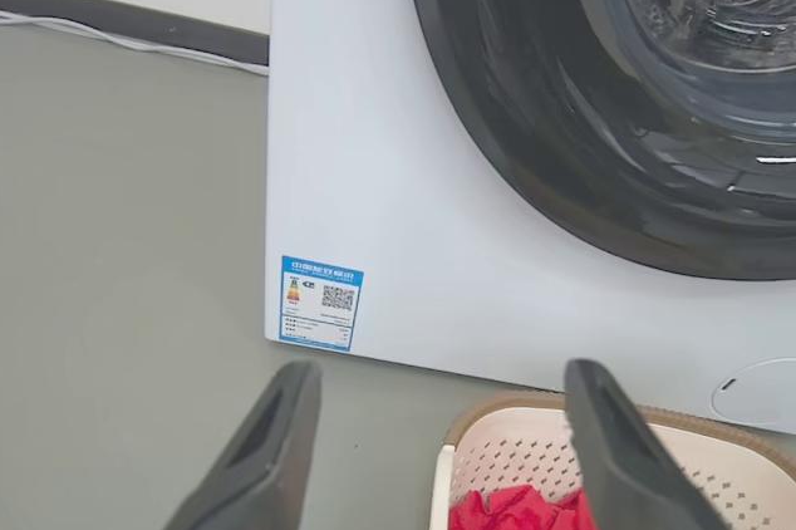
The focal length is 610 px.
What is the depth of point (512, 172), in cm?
38.9
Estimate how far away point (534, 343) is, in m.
0.552
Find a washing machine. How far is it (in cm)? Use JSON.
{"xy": [713, 103], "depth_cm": 38.7}
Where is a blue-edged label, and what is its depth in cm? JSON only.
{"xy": [323, 285], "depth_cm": 51.2}
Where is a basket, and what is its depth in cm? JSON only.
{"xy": [507, 446], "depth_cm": 45.3}
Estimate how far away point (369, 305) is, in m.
0.527
